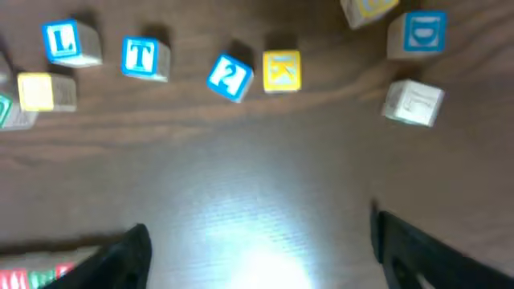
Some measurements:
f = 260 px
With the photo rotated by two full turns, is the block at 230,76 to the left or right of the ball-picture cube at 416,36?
left

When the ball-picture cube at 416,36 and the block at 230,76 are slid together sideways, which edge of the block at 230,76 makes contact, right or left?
right

